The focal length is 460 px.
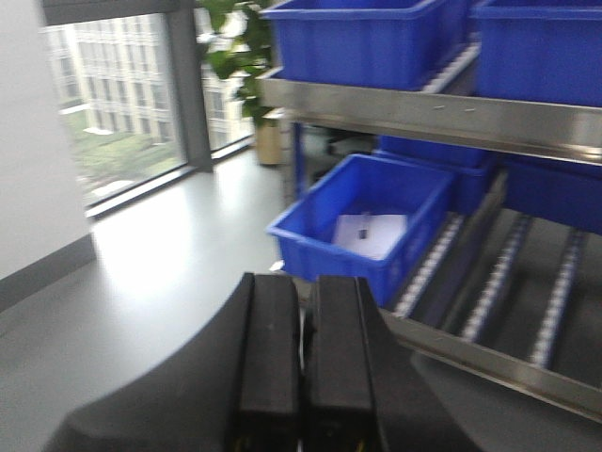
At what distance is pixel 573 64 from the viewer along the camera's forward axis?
2.493ft

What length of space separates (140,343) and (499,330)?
1.099 metres

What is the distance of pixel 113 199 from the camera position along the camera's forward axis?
208.7cm

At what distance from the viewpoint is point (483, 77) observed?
86.8 cm

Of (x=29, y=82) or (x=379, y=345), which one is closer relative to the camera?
(x=379, y=345)

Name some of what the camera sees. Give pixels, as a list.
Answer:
- potted plant (236, 39)

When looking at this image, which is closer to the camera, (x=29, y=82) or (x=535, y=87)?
(x=535, y=87)

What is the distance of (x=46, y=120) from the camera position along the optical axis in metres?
1.575

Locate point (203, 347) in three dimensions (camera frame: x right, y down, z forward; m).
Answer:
(-0.016, 0.026, 0.084)

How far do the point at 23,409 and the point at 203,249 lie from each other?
819 mm

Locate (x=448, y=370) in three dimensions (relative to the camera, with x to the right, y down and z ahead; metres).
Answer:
(0.415, 0.454, 1.244)

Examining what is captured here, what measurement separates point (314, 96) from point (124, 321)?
100.7cm

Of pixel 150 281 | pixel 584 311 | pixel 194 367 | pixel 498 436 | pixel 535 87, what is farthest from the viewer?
pixel 150 281

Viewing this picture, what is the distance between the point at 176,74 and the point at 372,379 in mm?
2174

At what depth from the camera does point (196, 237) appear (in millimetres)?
1947

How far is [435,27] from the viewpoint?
97.6cm

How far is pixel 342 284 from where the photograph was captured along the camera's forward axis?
0.356ft

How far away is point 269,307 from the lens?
100 millimetres
